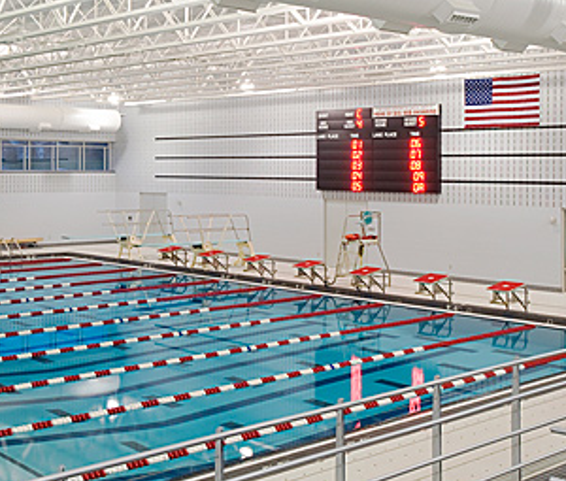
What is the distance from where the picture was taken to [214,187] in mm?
29922

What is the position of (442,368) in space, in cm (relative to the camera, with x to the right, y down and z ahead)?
(225, 185, 1429)

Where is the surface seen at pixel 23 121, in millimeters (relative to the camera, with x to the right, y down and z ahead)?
(-7524, -3473, 28119)

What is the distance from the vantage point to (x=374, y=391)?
13129mm

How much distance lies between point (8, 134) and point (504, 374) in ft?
68.0

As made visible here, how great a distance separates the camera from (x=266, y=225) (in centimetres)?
2809

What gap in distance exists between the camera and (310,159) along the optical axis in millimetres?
26986

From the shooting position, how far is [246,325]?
17366mm

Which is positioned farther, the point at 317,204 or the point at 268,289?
the point at 317,204

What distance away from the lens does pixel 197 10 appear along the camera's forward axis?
18.7 m

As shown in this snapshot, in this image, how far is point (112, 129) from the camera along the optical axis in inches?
1261

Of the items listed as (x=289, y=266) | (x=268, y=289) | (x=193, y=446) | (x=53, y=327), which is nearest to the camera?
(x=193, y=446)

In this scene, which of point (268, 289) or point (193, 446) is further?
point (268, 289)

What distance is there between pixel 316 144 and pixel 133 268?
5.88 meters

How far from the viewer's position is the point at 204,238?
29.7m

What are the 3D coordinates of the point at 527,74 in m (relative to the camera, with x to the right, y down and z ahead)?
(5.03, -3.41, 21.92)

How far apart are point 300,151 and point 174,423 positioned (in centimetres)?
1685

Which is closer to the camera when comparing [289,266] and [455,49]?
[455,49]

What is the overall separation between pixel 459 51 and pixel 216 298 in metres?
6.78

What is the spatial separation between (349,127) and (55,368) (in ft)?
44.3

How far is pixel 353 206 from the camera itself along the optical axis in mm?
25675

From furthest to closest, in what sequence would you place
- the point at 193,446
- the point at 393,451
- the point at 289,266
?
the point at 289,266
the point at 393,451
the point at 193,446

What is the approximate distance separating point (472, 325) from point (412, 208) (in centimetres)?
664
